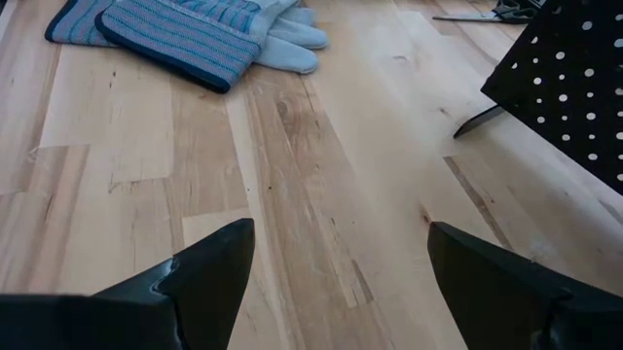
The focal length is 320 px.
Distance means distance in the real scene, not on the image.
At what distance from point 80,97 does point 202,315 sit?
259mm

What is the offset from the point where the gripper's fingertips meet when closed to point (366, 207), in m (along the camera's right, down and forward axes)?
(0.030, 0.005, 0.127)

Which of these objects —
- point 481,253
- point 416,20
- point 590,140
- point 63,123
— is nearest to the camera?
point 481,253

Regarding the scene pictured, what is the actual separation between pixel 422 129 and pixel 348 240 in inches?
5.82

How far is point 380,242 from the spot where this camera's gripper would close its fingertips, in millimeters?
121

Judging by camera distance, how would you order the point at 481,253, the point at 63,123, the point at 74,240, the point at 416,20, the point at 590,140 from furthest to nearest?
the point at 416,20, the point at 590,140, the point at 63,123, the point at 74,240, the point at 481,253

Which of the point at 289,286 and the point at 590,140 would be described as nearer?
the point at 289,286

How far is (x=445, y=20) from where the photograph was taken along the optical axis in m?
0.46

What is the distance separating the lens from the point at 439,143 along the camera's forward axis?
0.969 ft

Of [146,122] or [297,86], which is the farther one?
[297,86]

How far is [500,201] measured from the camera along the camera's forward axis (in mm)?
266

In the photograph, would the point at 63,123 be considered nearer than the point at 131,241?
No

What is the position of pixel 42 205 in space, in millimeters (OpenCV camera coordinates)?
(-167, 18, 192)

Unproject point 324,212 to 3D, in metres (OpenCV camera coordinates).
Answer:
(0.009, 0.026, 0.227)

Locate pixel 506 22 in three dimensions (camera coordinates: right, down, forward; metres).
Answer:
(0.313, -0.248, 0.502)

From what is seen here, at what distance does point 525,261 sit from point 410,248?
0.501 feet

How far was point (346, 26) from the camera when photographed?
0.40m

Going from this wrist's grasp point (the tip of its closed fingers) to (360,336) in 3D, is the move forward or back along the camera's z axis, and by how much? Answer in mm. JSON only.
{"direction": "forward", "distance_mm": 72}

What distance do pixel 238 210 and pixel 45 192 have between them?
0.12m

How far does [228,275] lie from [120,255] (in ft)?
0.45

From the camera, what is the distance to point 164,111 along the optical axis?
10.06 inches

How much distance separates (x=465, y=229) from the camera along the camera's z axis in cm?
24.1

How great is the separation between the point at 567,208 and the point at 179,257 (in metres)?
0.33

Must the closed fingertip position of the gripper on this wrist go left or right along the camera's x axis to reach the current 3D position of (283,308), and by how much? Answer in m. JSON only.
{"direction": "left", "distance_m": 0.027}

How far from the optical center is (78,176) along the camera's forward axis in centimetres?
20.8

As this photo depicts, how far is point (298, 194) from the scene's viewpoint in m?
0.23

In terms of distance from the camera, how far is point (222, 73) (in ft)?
0.90
